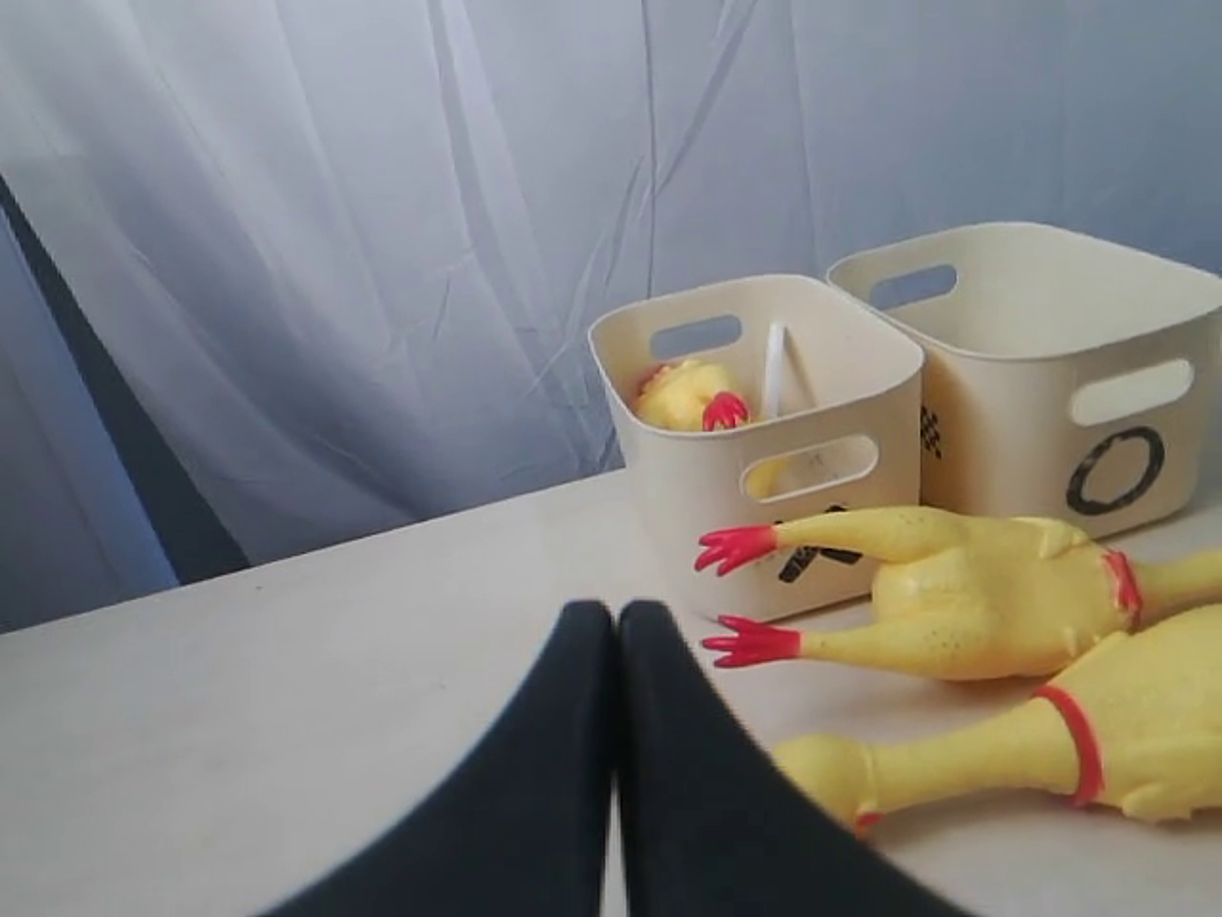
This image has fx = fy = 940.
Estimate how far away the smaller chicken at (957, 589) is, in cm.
48.7
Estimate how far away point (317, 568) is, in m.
0.74
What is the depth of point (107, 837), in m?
0.52
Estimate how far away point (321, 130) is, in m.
0.79
